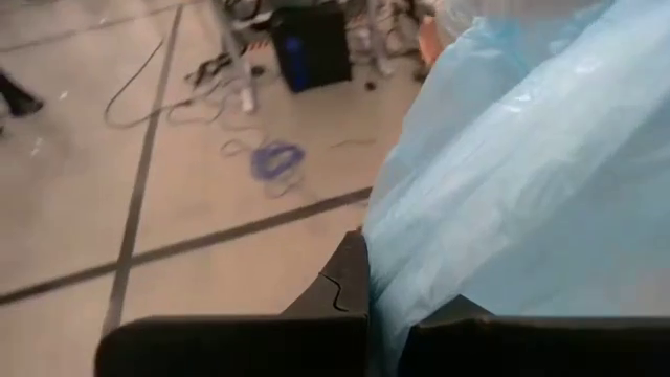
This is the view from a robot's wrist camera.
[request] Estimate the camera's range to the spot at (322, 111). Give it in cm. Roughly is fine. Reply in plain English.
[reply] From the lens, the spot at (322, 111) is about 226 cm away.
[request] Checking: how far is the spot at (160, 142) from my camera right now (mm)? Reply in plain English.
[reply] The camera is separated from the spot at (160, 142) by 2287 mm.
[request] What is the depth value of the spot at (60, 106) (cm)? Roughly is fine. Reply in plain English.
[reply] Seen from the camera, the spot at (60, 106) lies at a depth of 283 cm.
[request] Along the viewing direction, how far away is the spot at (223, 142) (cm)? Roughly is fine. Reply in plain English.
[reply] The spot at (223, 142) is at a depth of 219 cm.
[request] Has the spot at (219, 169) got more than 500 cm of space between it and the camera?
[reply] no
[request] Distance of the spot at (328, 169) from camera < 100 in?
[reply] yes
